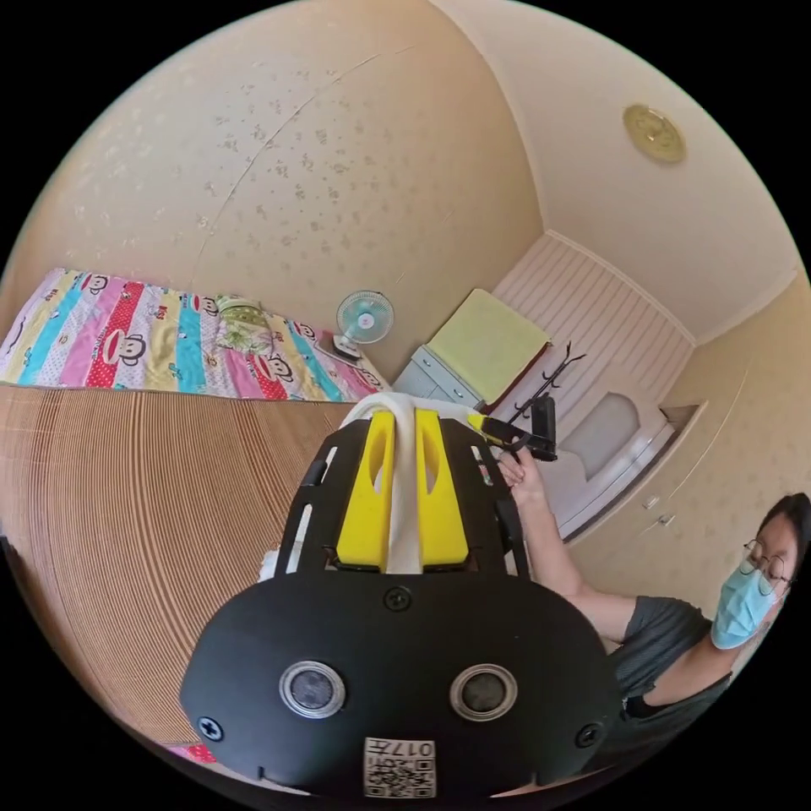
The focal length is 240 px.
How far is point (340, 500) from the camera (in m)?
0.075
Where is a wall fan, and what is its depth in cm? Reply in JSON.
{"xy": [364, 317], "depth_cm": 133.5}
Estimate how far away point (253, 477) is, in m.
0.505
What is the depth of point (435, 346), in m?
2.357
